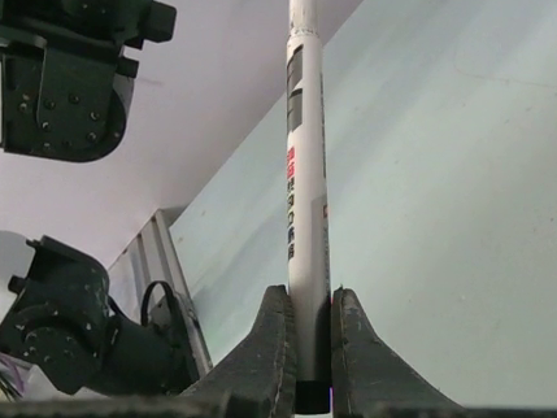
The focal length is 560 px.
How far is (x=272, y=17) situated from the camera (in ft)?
2.299

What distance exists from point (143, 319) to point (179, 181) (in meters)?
0.250

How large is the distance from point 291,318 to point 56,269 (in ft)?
1.109

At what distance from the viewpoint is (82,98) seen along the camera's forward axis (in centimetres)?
32.4

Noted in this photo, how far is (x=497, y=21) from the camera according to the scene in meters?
0.433

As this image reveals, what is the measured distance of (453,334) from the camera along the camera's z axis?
29.2 cm

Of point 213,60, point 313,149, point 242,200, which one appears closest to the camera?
point 313,149

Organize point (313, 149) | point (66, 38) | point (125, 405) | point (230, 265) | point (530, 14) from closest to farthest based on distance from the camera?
1. point (125, 405)
2. point (313, 149)
3. point (66, 38)
4. point (530, 14)
5. point (230, 265)

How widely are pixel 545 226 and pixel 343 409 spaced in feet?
0.836

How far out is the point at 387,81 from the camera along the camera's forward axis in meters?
0.510

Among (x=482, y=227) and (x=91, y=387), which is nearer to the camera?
(x=482, y=227)

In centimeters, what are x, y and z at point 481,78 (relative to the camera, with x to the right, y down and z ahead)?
(15.0, -9.6, 40.7)

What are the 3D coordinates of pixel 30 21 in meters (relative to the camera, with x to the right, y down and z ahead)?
(-0.130, -0.099, 0.309)

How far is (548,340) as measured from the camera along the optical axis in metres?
0.249

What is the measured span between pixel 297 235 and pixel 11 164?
25.25 inches

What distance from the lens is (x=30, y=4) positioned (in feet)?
1.002

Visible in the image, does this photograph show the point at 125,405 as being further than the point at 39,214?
No

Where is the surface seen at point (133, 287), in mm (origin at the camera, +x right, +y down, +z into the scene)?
(-168, 92, 659)

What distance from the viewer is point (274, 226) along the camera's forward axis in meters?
0.505

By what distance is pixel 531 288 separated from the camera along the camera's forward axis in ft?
0.892

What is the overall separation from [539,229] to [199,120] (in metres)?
0.512

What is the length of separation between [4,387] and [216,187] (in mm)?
329

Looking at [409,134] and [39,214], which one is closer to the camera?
[409,134]
